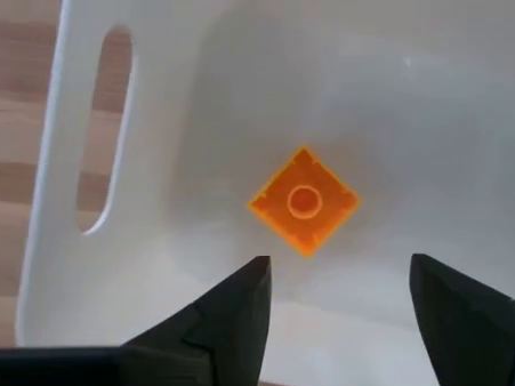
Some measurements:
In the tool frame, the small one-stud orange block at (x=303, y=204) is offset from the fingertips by 1.3 cm left, 0.4 cm up and 4.2 cm forward.
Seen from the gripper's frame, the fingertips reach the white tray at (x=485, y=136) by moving 7.1 cm right, 2.6 cm up and 7.5 cm forward.
